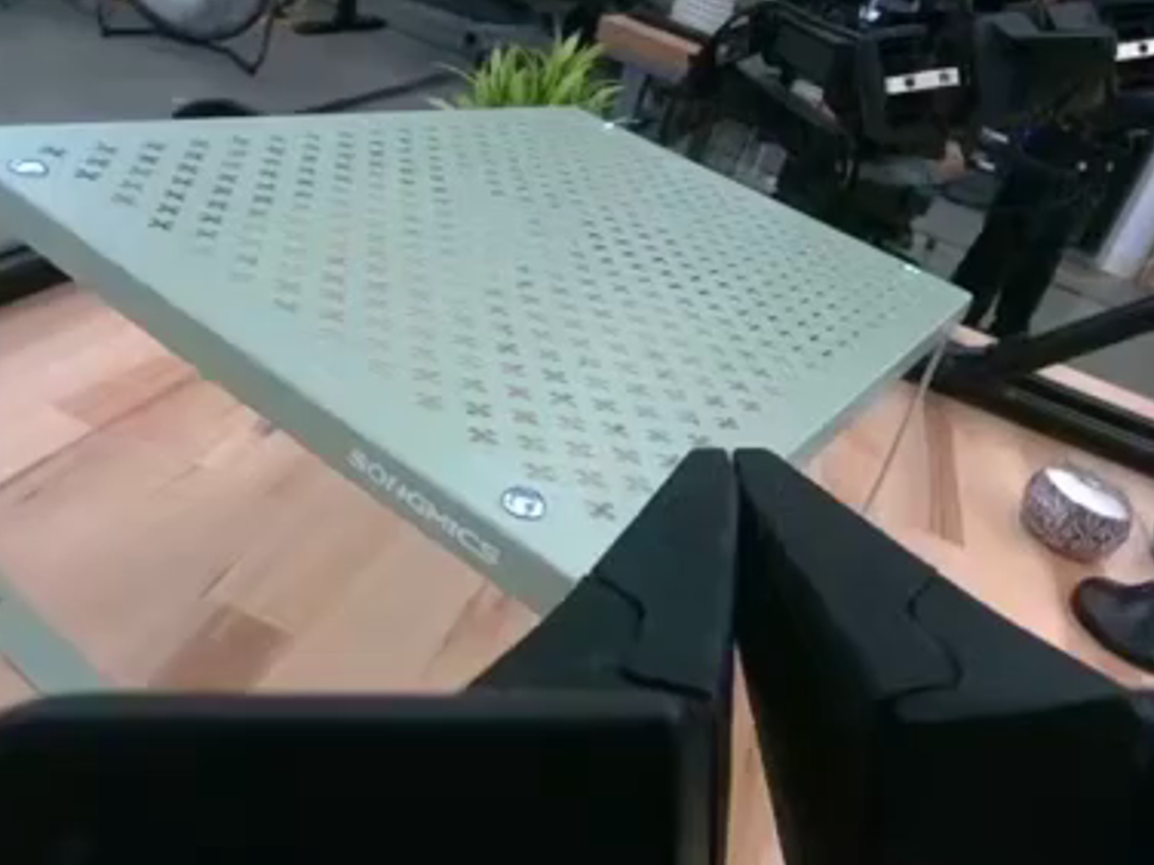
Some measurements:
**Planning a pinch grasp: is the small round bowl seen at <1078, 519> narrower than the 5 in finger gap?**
yes

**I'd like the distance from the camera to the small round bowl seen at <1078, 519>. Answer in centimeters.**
Depth: 62.8 cm.

